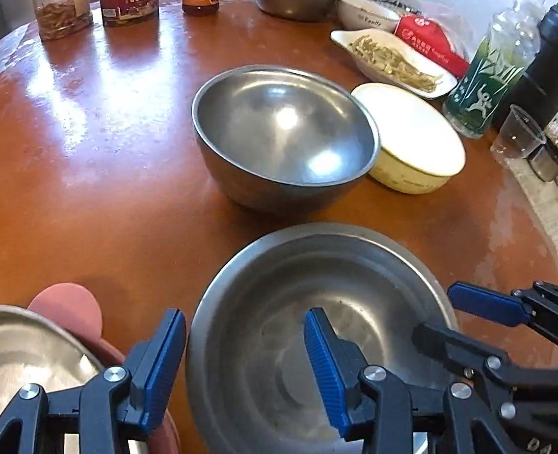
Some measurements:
> Has the steel plate at pixel column 9, row 367 got more than 5.4 cm of space between it and the camera? True or false?
True.
> Straight-line distance, the pink dish at pixel column 68, row 303 to the cream enamel bowl at pixel column 413, row 134? No need to be exact. Use a full sentence.
Going straight from the pink dish at pixel column 68, row 303 to the cream enamel bowl at pixel column 413, row 134 covers 27 cm.
> From where this photo was taken, how far away is the white bowl at pixel column 367, row 13? No need to be exact. Use a full sentence.
In camera coordinates, the white bowl at pixel column 367, row 13 has a depth of 37 cm.
> Measure how far the spot at pixel column 325, row 186 and the deep steel bowl at pixel column 285, row 129 are from each other. No need to be exact. Use a full sentence.
The Euclidean distance from the spot at pixel column 325, row 186 to the deep steel bowl at pixel column 285, row 129 measures 8 cm.
> what depth is the spot at pixel column 449, row 364 at
No need to be exact. Use a full sentence.
The spot at pixel column 449, row 364 sits 12 cm from the camera.
> Report the depth value at the cream enamel bowl at pixel column 413, row 134. No need to be exact. Use a full sentence.
The cream enamel bowl at pixel column 413, row 134 is at a depth of 23 cm.
